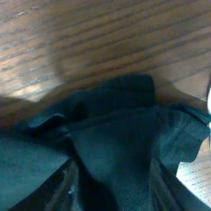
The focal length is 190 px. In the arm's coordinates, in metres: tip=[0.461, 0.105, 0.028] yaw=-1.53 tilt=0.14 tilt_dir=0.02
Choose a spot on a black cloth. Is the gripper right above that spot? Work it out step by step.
Black cloth: at (120, 135)
Going straight down, the gripper lands at: (112, 167)
Error right in the image ≈ 0.005 m
Error up in the image ≈ 0.015 m
Image right, in the arm's axes = (cos(yaw), sin(yaw)) = (cos(-1.53), sin(-1.53)) = (0.041, -0.999)
Image up, in the arm's axes = (-sin(yaw), cos(yaw)) = (0.999, 0.041)
Move = error right × image right + error up × image up = 0.005 × (0.041, -0.999) + 0.015 × (0.999, 0.041) = (0.015, -0.004) m
Goal = tip + move = (0.461, 0.105) + (0.015, -0.004) = (0.476, 0.101) m
Length of the move = √(0.015² + (-0.004)²) = 0.016 m
Lined up (within 0.02 m)? 0.016 < 0.02, so yes
